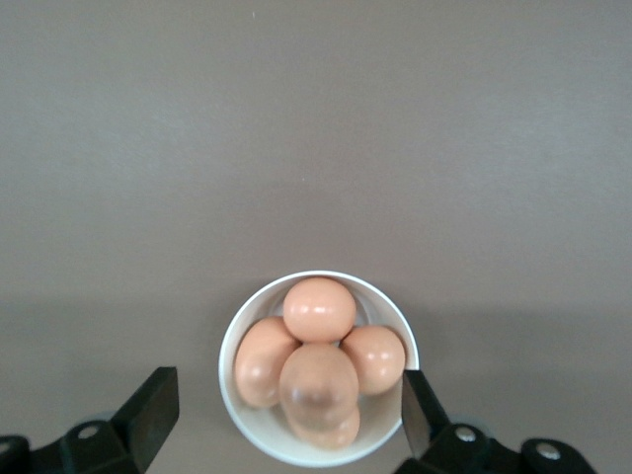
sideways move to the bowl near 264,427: Left 0.02 metres.
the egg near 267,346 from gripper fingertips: 0.07 metres.
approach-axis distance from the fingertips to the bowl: 0.06 metres.
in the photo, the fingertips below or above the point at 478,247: Below.
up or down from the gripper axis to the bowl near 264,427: Down.
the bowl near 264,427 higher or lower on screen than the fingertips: Lower.
